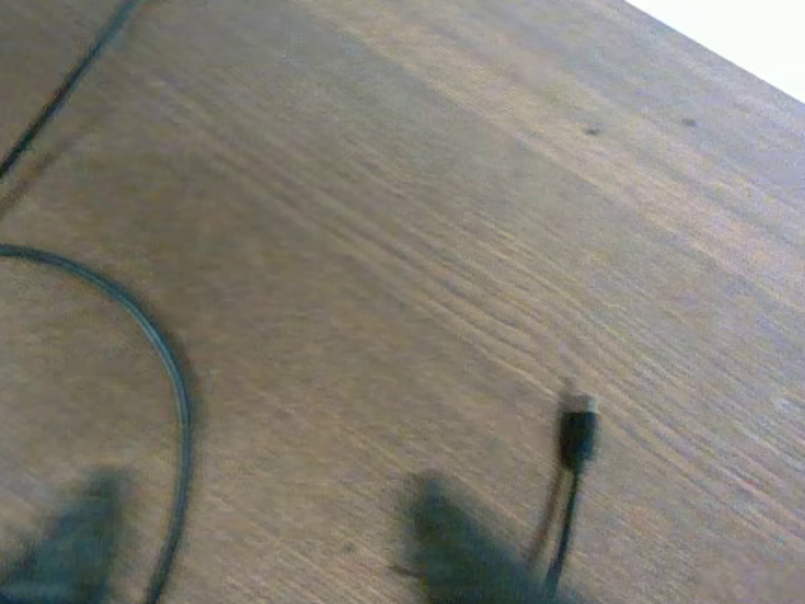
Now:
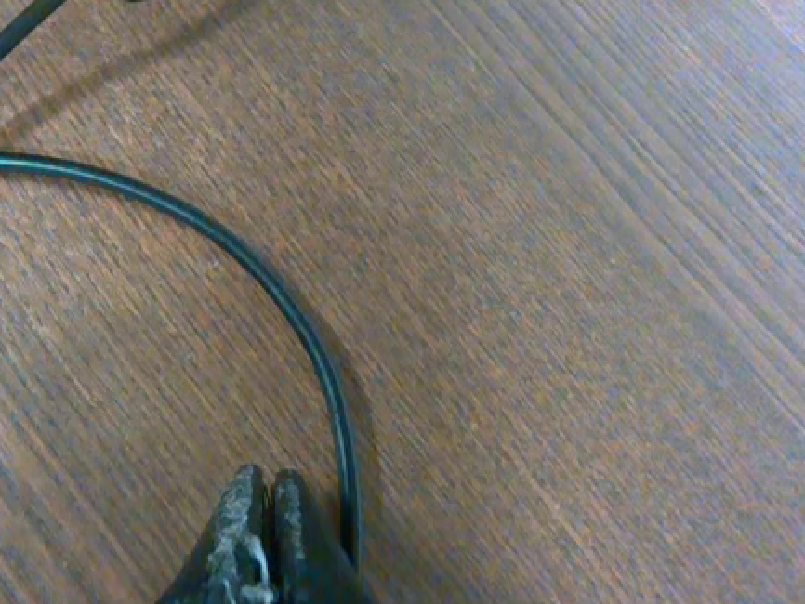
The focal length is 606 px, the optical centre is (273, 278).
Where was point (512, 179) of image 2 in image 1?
[213, 215]
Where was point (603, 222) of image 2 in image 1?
[277, 221]
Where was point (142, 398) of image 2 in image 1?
[18, 423]
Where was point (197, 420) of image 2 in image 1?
[54, 424]
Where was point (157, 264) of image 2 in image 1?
[3, 346]
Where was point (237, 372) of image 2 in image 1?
[70, 390]
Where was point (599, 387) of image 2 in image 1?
[290, 322]
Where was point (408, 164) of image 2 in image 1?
[144, 229]
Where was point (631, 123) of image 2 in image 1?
[286, 150]
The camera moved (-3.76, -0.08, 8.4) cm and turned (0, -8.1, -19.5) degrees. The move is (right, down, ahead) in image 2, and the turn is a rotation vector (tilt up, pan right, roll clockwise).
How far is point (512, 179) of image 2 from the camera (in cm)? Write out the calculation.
Same point in image 1: (213, 215)
Lens distortion: small
Without the rotation = (213, 215) rotated by (0, 8.1, 19.5) degrees = (322, 213)
Shift in x = 322 − 512 = -190 px
Pixels from centre = 322 − 273 = 49 px
Depth = (focal length × move right − pixels from centre × move ahead) ÷ shift = (606 × (-3.76) − 49 × 8.4) ÷ (-190) = (-2278.56 − 411.6) ÷ (-190) = -2690.16 ÷ (-190) = 14.2 cm
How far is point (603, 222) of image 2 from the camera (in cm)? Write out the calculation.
Same point in image 1: (277, 221)
Lens distortion: small
Without the rotation = (277, 221) rotated by (0, 8.1, 19.5) degrees = (381, 240)
Shift in x = 381 − 603 = -222 px
Pixels from centre = 381 − 273 = 108 px
Depth = (focal length × move right − pixels from centre × move ahead) ÷ shift = (606 × (-3.76) − 108 × 8.4) ÷ (-222) = (-2278.56 − 907.2) ÷ (-222) = -3185.76 ÷ (-222) = 14.4 cm
